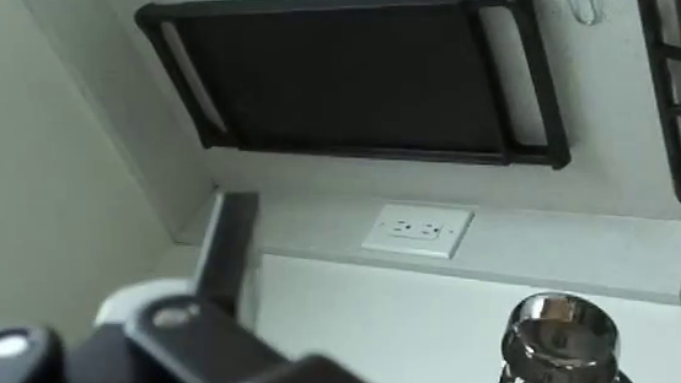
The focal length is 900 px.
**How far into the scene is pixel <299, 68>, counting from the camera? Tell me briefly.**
In this image, the depth of pixel <299, 68> is roughly 1.028 m.

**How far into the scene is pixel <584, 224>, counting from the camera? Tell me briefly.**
In this image, the depth of pixel <584, 224> is roughly 1.018 m.

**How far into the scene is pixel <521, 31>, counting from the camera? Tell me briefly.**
In this image, the depth of pixel <521, 31> is roughly 0.857 m.

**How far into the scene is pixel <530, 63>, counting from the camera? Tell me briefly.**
In this image, the depth of pixel <530, 63> is roughly 0.879 m.

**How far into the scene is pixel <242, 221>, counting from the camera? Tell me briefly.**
In this image, the depth of pixel <242, 221> is roughly 0.148 m.

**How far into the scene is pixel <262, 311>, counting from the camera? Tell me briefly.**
In this image, the depth of pixel <262, 311> is roughly 1.108 m.

